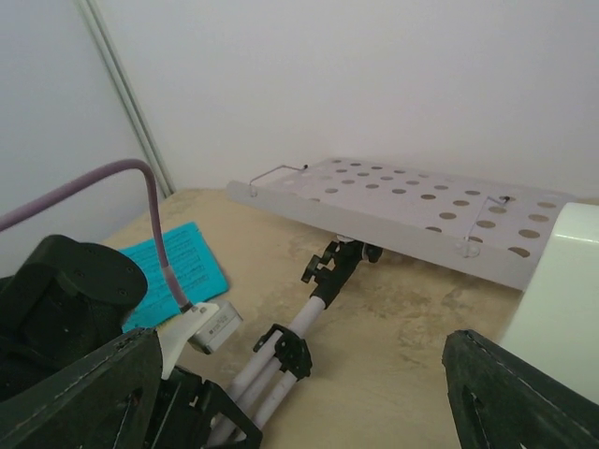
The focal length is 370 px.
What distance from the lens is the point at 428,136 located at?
0.602 m

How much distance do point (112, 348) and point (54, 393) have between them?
18 mm

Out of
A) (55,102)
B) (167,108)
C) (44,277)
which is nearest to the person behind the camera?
(44,277)

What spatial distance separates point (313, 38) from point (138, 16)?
39.7cm

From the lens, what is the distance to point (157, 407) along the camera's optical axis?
25.2 cm

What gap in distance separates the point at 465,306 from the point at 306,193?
26.3 centimetres

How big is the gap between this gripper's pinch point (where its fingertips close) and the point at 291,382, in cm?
27.5

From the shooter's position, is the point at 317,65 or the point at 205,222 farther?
the point at 205,222

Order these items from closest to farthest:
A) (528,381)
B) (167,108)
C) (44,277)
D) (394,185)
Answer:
1. (528,381)
2. (44,277)
3. (394,185)
4. (167,108)

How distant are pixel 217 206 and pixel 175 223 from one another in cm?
9.8

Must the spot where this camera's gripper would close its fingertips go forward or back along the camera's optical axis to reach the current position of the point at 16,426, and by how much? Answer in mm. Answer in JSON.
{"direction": "back", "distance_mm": 43}

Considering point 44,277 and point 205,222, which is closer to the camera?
point 44,277

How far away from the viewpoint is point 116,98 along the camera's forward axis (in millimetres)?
855

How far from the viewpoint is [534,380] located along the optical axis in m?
0.065

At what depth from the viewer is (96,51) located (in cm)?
80.7

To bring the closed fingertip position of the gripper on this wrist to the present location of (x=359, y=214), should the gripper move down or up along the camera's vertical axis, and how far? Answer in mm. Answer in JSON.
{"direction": "up", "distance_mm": 42}

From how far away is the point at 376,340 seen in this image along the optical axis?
1.328 ft

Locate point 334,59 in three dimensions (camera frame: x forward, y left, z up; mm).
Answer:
(605, -58, 271)

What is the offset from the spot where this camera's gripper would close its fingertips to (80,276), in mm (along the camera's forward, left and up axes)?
(107, 123, 3)

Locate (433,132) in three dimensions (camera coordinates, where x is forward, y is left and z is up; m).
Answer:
(0.595, -0.218, 0.147)

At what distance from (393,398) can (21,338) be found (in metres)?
0.298

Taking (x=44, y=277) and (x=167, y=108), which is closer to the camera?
(x=44, y=277)

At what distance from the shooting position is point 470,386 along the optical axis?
0.081m

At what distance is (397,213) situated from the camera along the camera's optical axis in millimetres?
448

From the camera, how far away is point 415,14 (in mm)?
517

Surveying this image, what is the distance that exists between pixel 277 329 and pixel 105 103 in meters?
0.744

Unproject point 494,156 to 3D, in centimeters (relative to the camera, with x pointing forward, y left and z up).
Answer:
(57.1, -30.6, 10.4)
